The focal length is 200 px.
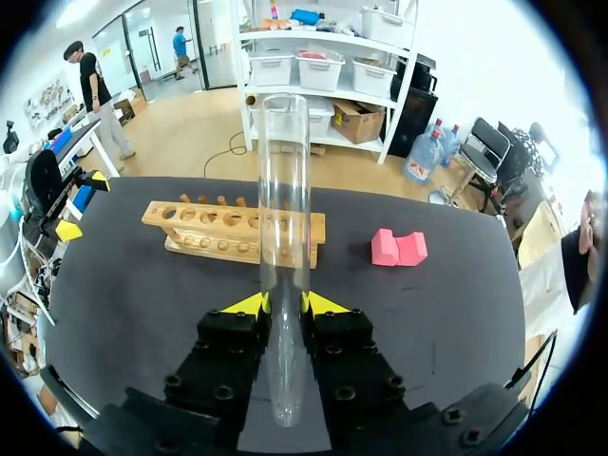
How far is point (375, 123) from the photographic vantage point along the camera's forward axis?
134.3cm

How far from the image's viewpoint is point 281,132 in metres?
0.091

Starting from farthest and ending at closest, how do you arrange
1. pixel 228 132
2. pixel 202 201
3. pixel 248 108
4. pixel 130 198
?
pixel 228 132
pixel 248 108
pixel 130 198
pixel 202 201

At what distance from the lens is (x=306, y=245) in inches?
3.83

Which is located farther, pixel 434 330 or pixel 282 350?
pixel 434 330

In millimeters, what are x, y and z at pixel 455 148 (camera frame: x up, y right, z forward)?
(717, 1622, 1395)

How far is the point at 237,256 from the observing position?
27.4cm

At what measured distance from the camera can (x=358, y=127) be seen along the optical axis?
51.47 inches

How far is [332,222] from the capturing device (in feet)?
1.065

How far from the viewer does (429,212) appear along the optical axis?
1.130ft

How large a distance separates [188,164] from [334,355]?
188.7cm

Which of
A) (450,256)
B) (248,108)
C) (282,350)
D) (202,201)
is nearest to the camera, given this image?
(282,350)

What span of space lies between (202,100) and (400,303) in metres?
3.301

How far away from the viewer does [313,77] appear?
1.030 meters

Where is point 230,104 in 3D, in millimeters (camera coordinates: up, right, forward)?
(1536, -809, 2253)

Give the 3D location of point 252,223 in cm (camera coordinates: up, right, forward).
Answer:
(-0.3, -4.4, 22.3)

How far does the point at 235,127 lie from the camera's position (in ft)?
6.205

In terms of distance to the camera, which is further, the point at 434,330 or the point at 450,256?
the point at 450,256

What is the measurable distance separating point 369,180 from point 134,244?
1.521m

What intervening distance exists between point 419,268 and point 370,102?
1.296m

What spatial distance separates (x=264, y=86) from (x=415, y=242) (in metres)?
1.344

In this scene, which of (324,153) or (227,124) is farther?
(227,124)

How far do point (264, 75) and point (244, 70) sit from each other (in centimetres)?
27.4
